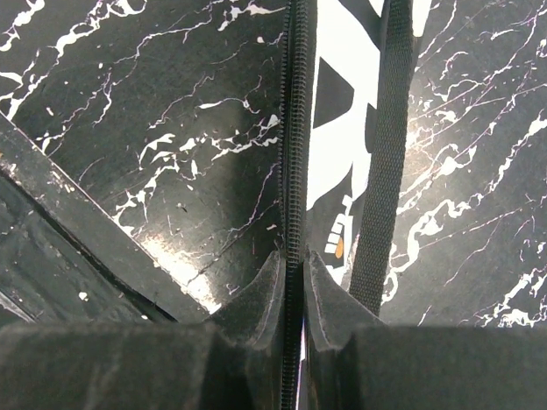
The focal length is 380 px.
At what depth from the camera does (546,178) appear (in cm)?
36.9

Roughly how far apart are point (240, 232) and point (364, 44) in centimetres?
20.0

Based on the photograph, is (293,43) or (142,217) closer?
(293,43)

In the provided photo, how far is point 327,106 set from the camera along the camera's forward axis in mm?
153

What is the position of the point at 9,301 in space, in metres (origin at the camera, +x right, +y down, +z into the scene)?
(-0.209, 0.077, 0.312)

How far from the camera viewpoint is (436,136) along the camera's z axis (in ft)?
1.16

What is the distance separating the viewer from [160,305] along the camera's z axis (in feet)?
1.09

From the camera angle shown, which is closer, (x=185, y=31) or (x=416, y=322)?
(x=185, y=31)

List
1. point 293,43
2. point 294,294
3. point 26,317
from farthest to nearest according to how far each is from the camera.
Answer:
1. point 26,317
2. point 293,43
3. point 294,294

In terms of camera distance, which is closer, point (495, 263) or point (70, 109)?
point (70, 109)

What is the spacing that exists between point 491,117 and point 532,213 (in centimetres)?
10.7

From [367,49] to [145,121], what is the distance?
0.686 ft

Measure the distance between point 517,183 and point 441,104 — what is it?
0.374 feet

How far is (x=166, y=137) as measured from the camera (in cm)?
32.5

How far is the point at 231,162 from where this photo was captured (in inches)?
13.05

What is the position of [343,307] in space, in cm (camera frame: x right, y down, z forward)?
(1.6, 2.4, 8.8)

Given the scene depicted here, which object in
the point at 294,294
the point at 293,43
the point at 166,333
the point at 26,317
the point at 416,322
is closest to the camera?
the point at 166,333

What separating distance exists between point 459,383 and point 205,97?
12.80 inches

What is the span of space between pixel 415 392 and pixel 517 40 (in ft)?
1.46

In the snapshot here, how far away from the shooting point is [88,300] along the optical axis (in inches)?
12.69

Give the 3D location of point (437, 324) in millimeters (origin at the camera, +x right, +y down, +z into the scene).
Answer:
(161, 117, 357)

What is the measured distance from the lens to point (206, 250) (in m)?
0.33

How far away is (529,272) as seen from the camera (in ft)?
1.21
